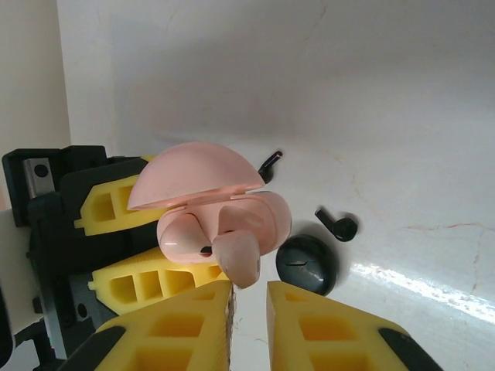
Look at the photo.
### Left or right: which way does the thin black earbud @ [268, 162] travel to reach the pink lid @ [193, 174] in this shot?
Left

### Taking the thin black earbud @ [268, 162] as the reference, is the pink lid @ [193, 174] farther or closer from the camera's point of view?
Closer

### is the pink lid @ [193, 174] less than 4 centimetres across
Yes

